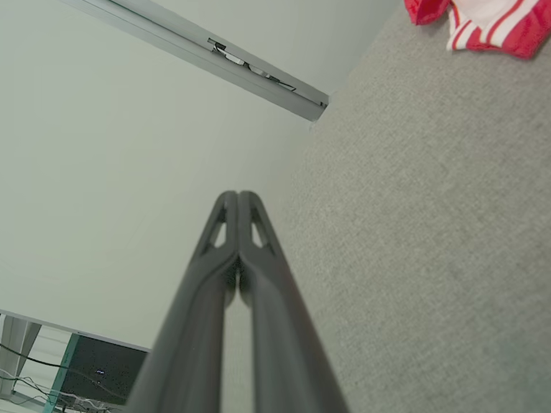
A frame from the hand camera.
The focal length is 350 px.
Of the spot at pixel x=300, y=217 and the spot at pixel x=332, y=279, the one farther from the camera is the spot at pixel x=300, y=217.
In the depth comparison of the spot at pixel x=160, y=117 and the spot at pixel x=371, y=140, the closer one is the spot at pixel x=371, y=140.
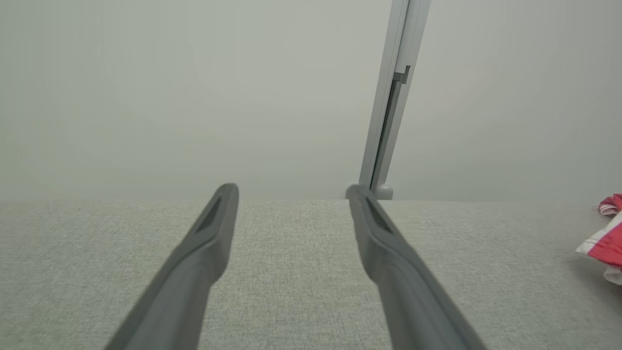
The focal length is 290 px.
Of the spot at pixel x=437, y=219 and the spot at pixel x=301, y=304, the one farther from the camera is the spot at pixel x=437, y=219.
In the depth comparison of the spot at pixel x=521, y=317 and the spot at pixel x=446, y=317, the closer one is the spot at pixel x=446, y=317.
